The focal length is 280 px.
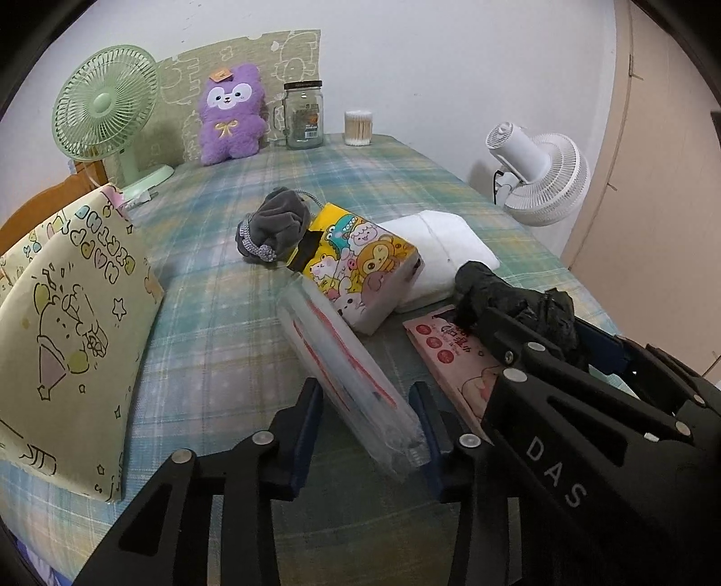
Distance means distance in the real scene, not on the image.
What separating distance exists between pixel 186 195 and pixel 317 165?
0.659 feet

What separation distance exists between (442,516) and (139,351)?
0.601ft

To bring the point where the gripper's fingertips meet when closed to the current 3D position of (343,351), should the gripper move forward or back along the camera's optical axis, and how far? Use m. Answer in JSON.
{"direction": "back", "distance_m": 0.018}

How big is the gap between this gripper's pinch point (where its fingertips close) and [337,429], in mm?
24

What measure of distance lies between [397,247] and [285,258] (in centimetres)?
9.3

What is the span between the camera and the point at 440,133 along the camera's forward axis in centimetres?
58.9

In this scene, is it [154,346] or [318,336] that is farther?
[154,346]

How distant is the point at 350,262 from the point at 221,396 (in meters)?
0.098

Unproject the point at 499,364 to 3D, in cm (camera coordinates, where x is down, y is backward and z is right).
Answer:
(2.5, -13.1, 7.1)

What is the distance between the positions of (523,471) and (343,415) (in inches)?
2.94

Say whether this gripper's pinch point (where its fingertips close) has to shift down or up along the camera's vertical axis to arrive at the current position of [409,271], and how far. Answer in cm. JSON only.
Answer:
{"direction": "up", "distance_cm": 5.6}

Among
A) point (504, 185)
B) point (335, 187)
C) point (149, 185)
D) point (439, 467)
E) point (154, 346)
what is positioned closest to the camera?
point (439, 467)

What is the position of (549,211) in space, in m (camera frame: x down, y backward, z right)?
(-0.243, -0.506, 0.433)

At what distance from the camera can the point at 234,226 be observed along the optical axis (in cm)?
23.8

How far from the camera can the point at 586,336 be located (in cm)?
11.0

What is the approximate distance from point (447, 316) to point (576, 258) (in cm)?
119.4

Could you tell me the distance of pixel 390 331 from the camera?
0.158 m

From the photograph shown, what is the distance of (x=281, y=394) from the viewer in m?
0.128

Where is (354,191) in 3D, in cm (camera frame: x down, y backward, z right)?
(-14.0, -29.1, -1.0)

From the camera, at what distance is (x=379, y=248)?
13.8 cm

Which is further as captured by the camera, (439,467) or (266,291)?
(266,291)

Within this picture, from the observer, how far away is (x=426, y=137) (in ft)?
1.943

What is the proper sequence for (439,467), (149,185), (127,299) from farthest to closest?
(149,185), (127,299), (439,467)

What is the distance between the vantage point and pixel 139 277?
133mm

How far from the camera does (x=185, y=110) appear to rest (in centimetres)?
38.4

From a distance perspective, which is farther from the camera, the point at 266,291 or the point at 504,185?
the point at 504,185

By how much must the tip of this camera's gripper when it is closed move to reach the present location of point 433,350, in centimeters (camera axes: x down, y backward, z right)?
(-1.7, -0.8, 3.6)
